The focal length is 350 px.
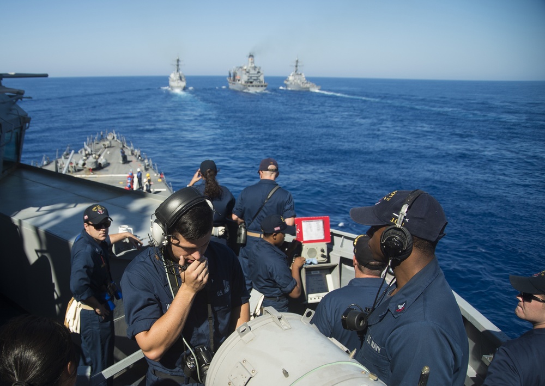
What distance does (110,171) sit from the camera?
999 inches

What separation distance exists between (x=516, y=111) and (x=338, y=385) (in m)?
74.7

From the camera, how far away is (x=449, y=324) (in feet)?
5.86

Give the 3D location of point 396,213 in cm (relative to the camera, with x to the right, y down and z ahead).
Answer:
(72, 12, 204)

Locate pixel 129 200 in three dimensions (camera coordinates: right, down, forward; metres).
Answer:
(-2.73, 0.15, 6.68)

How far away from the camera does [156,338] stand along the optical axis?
208cm

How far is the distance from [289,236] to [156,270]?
3.51m

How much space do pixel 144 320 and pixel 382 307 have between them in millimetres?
1476

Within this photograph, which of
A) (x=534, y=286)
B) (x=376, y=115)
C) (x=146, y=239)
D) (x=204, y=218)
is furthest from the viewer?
(x=376, y=115)

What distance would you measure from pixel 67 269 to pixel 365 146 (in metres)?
42.8

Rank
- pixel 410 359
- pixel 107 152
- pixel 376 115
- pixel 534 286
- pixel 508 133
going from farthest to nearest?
pixel 376 115
pixel 508 133
pixel 107 152
pixel 534 286
pixel 410 359

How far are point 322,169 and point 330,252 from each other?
30.4 metres

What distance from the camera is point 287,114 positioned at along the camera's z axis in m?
70.4

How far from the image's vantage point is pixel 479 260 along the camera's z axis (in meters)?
16.9

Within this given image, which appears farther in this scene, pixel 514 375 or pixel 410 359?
pixel 514 375

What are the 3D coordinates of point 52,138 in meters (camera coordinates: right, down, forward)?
(-33.33, -8.32, 52.72)

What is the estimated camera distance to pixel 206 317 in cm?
241

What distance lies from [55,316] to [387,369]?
5.42 meters

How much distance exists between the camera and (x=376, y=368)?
1992 millimetres

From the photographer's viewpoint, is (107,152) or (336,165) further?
(336,165)

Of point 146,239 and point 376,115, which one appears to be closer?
point 146,239

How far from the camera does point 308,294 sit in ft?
16.3

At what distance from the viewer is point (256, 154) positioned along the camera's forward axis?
40750mm
